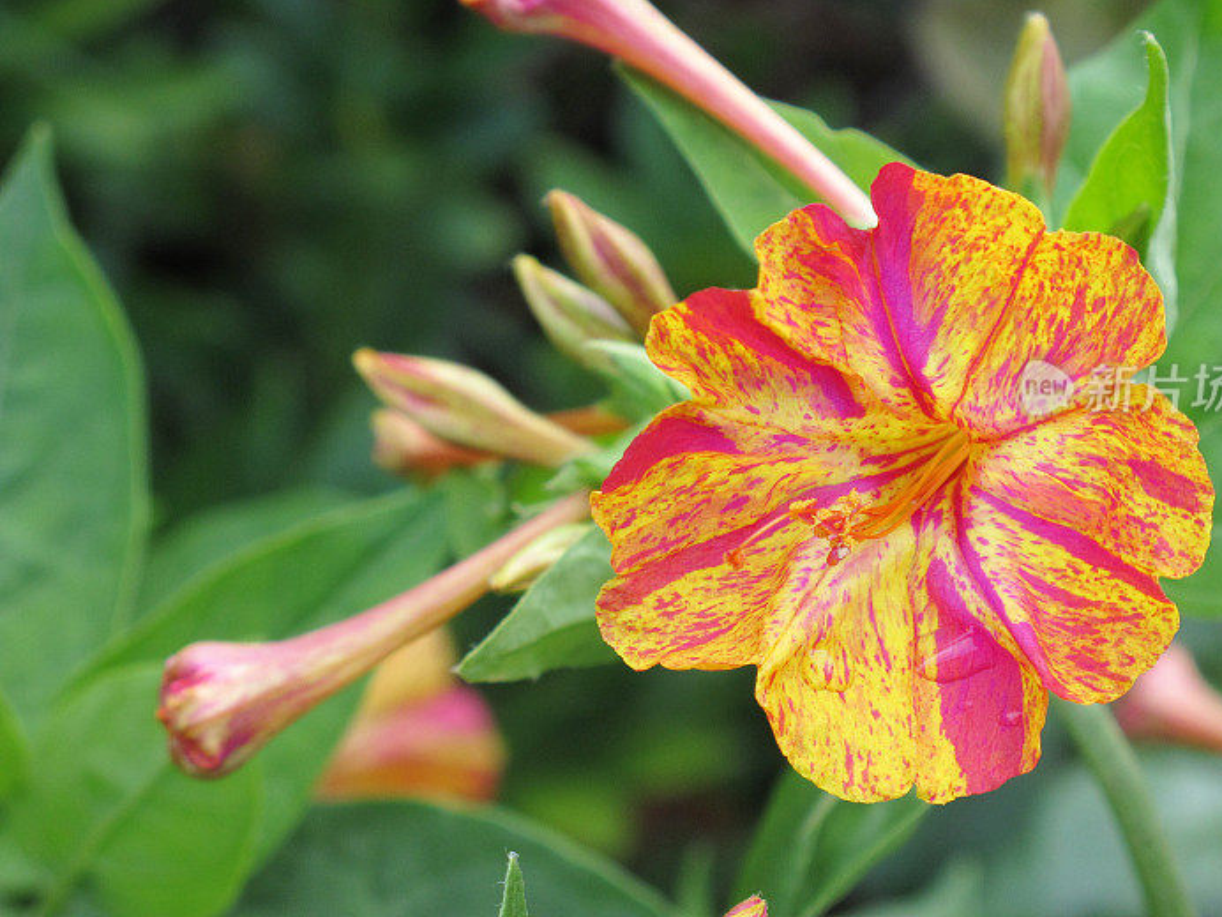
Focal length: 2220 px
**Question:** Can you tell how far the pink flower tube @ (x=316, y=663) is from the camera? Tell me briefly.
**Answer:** Looks like 10.7 centimetres.

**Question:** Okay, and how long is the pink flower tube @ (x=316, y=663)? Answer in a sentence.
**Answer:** I'd say 2.3 centimetres.

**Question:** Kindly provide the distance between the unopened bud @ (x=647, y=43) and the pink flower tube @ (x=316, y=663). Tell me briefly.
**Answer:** 3.6 centimetres or so.

